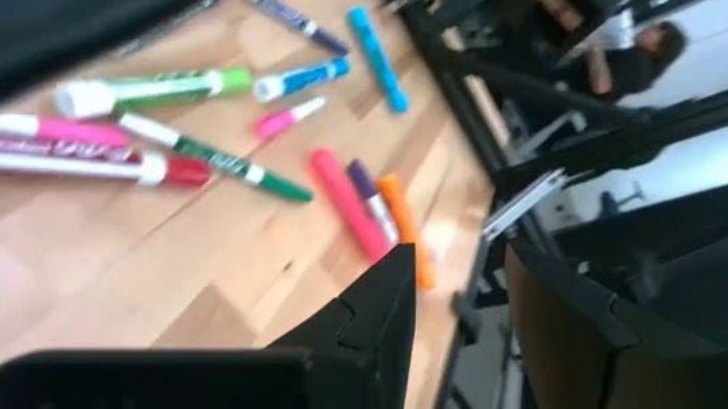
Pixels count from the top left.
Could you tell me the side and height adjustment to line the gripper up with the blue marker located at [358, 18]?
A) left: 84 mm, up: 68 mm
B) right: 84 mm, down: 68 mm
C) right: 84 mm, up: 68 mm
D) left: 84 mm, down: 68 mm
A)

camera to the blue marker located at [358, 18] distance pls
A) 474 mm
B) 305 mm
A)

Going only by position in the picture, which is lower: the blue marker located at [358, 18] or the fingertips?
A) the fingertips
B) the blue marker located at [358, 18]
A)

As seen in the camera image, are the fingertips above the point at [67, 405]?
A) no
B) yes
B)

